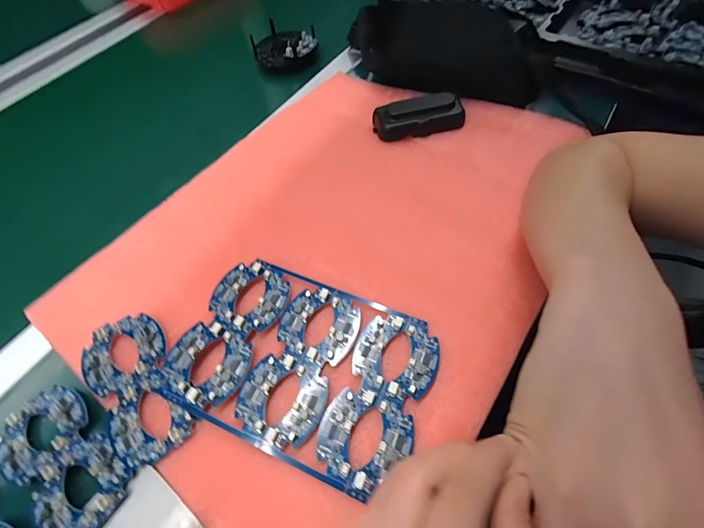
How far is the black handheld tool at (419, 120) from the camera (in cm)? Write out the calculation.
Edges: (373, 127), (463, 106)
True span parallel to the image plane ~ 11.1 cm
Apparent span = sqrt((463 - 373)**2 + (127 - 106)**2) = 92 px
Focal length ~ 350 px
Distance = focal length * true span / apparent span = 350 * 11.1 / 92 = 42.2 cm
